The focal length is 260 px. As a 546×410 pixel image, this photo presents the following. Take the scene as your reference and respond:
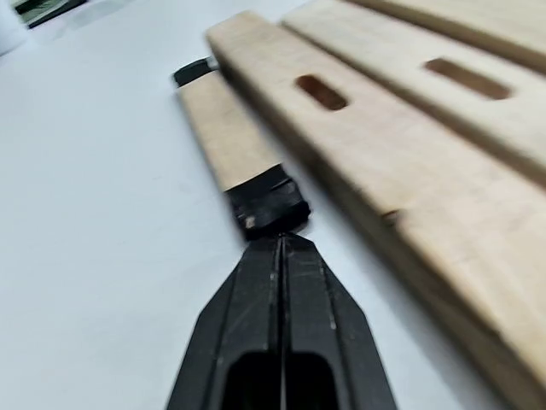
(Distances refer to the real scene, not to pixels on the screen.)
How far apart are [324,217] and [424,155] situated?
0.123 feet

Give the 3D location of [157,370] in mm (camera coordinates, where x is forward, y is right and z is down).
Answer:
(76, -36, 43)

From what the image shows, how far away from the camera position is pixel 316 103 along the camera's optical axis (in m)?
0.102

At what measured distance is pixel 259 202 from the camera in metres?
0.095

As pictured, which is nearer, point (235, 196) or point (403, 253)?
point (403, 253)

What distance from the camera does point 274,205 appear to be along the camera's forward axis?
9.3cm

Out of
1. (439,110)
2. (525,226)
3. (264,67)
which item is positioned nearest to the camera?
(525,226)

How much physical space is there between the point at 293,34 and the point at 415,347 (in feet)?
0.495

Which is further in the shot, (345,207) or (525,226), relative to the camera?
(345,207)

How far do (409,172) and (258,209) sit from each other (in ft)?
0.163

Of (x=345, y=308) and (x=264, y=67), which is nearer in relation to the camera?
(x=345, y=308)

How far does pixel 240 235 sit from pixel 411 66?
3.62 inches

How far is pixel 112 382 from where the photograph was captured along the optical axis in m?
0.078

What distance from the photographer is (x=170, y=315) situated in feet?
0.277

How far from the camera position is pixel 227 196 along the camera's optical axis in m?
0.100

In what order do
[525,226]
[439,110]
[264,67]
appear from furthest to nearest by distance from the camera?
[264,67] → [439,110] → [525,226]

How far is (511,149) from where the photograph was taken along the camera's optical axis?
0.072 meters

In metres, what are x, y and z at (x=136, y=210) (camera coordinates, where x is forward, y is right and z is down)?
(0.115, -0.064, -0.006)

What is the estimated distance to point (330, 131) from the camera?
0.303ft

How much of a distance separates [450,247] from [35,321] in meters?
0.139

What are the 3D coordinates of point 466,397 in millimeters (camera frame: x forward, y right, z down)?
(61, 44, 41)

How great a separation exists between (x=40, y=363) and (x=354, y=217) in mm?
118

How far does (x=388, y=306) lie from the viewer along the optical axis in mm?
74
